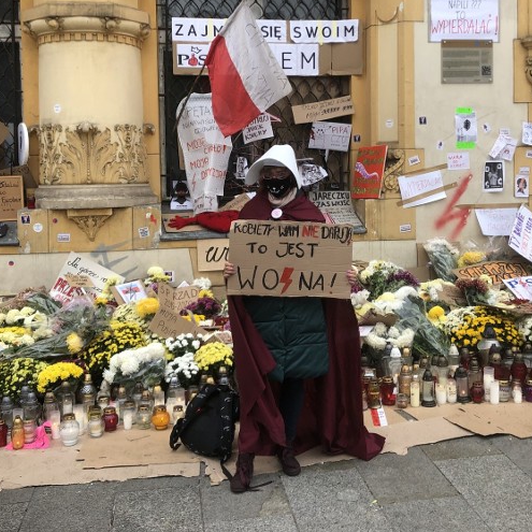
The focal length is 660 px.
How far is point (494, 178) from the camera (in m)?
7.852
